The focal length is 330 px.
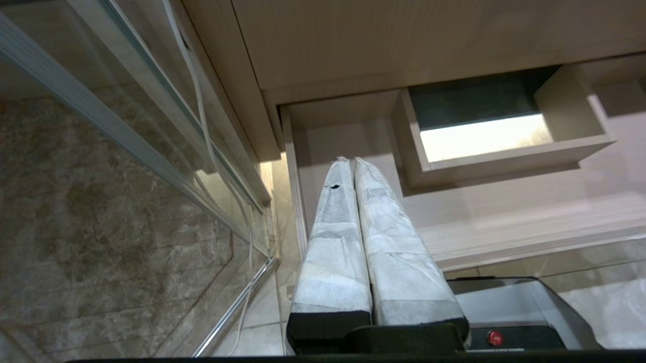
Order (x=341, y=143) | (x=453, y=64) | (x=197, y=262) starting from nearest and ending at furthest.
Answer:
(x=453, y=64) → (x=341, y=143) → (x=197, y=262)

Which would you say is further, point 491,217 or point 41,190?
point 41,190

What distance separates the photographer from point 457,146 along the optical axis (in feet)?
2.733

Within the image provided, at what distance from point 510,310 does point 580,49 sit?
1.797 ft

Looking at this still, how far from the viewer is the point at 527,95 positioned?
872 millimetres

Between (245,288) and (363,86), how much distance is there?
631 millimetres

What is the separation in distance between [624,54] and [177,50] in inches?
36.02

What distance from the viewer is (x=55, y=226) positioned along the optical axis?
100.0cm

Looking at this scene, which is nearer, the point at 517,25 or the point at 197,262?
the point at 517,25

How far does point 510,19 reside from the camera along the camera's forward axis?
51.0 centimetres

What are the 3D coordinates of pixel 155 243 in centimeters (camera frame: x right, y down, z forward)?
(-49.0, 16.5, 96.8)

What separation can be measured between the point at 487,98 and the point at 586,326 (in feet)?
1.930

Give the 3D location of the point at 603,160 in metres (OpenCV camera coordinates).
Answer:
(0.696, -0.069, 0.770)

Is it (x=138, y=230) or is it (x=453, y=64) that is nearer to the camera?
(x=453, y=64)

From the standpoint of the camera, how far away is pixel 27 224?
1.007 m

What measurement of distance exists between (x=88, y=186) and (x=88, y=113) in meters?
0.999

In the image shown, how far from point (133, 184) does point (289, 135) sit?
652 mm

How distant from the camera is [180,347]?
86.2 cm

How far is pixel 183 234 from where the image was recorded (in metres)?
0.980

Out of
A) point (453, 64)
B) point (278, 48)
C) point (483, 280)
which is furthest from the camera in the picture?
point (483, 280)

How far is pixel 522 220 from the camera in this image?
731 millimetres

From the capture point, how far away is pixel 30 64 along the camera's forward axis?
19.1 centimetres

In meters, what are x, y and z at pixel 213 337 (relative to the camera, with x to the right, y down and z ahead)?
(-0.281, 0.398, 0.860)
